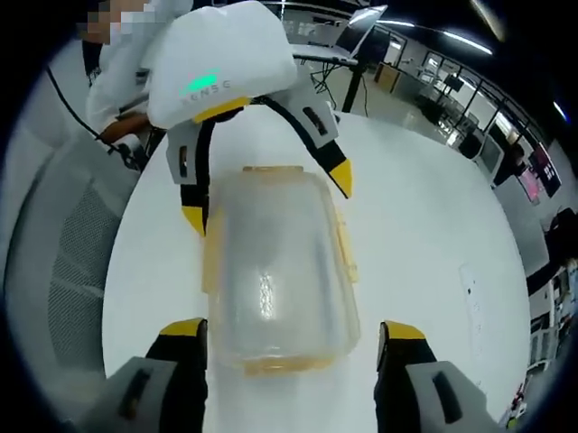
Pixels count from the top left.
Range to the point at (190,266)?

20.0 cm

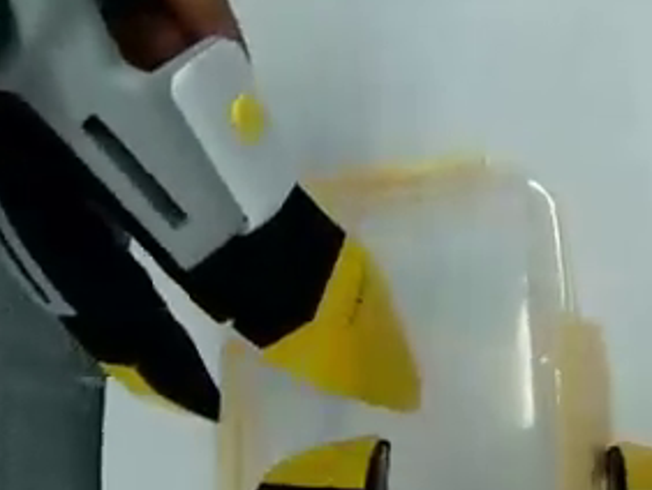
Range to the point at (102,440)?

28.6 cm

